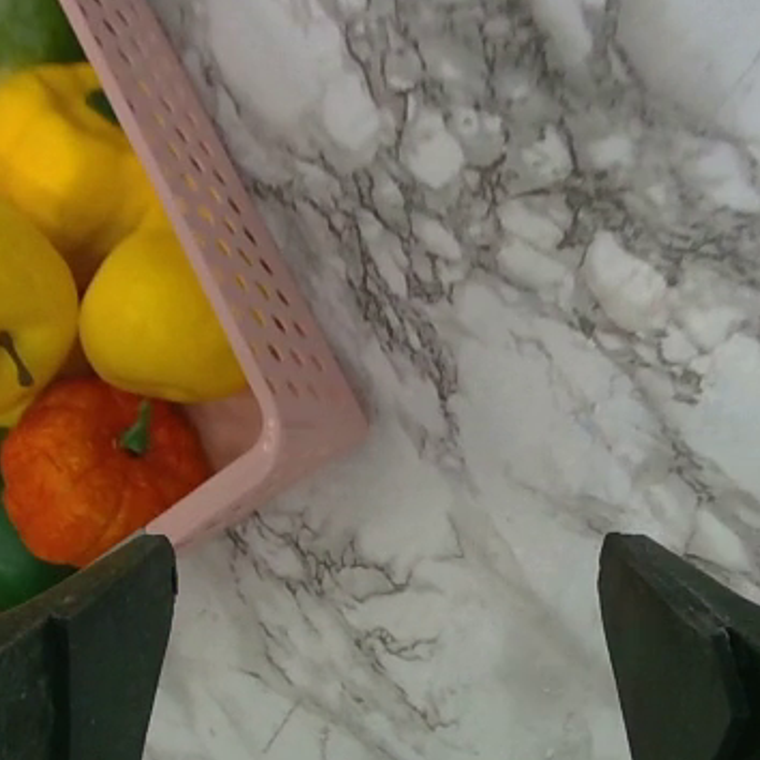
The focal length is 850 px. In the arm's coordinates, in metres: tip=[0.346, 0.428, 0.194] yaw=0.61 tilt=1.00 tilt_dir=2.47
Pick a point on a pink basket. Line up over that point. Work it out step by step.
Pink basket: at (275, 434)
Where the gripper would land: (589, 517)
Error right in the image: about -0.078 m
Error up in the image: about 0.028 m
Image right, in the arm's axes = (cos(yaw), sin(yaw)) = (cos(0.61), sin(0.61)) = (0.820, 0.573)
Image up, in the arm's axes = (-sin(yaw), cos(yaw)) = (-0.573, 0.820)
Move = error right * image right + error up * image up = -0.078 * (0.820, 0.573) + 0.028 * (-0.573, 0.820) = (-0.080, -0.022) m
Goal = tip + move = (0.346, 0.428) + (-0.080, -0.022) = (0.266, 0.406) m
Distance to move = sqrt((-0.080)^2 + (-0.022)^2) = 0.083 m
Lined up to begin with (within 0.02 m)? 0.083 >= 0.02, so no
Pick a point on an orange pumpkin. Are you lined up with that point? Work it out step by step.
Orange pumpkin: at (99, 460)
Where the gripper would land: (589, 517)
Error right in the image: about -0.168 m
Error up in the image: about 0.022 m
Image right, in the arm's axes = (cos(yaw), sin(yaw)) = (cos(0.61), sin(0.61)) = (0.820, 0.573)
Image up, in the arm's axes = (-sin(yaw), cos(yaw)) = (-0.573, 0.820)
Move = error right * image right + error up * image up = -0.168 * (0.820, 0.573) + 0.022 * (-0.573, 0.820) = (-0.150, -0.078) m
Goal = tip + move = (0.346, 0.428) + (-0.150, -0.078) = (0.196, 0.350) m
Distance to move = sqrt((-0.150)^2 + (-0.078)^2) = 0.169 m
Lined up (within 0.02 m)? 0.169 >= 0.02, so no
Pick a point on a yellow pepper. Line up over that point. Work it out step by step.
Yellow pepper: at (56, 155)
Where the gripper would land: (589, 517)
Error right in the image: about -0.178 m
Error up in the image: about 0.136 m
Image right, in the arm's axes = (cos(yaw), sin(yaw)) = (cos(0.61), sin(0.61)) = (0.820, 0.573)
Image up, in the arm's axes = (-sin(yaw), cos(yaw)) = (-0.573, 0.820)
Move = error right * image right + error up * image up = -0.178 * (0.820, 0.573) + 0.136 * (-0.573, 0.820) = (-0.224, 0.010) m
Goal = tip + move = (0.346, 0.428) + (-0.224, 0.010) = (0.122, 0.438) m
Distance to move = sqrt((-0.224)^2 + 0.010^2) = 0.224 m
Lined up to begin with (within 0.02 m)? 0.224 >= 0.02, so no
